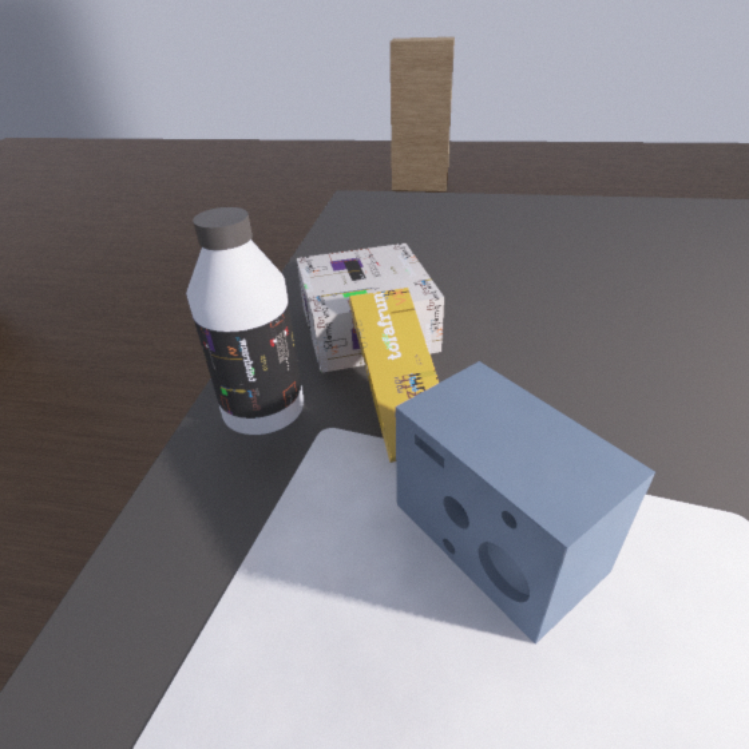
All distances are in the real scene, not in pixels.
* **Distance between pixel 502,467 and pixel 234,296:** 6.7 inches
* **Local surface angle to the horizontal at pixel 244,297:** 60°
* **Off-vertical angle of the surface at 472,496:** 0°
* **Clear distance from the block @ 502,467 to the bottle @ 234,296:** 4.0 inches
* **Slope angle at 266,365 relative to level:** 90°
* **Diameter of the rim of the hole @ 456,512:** 0.7 inches
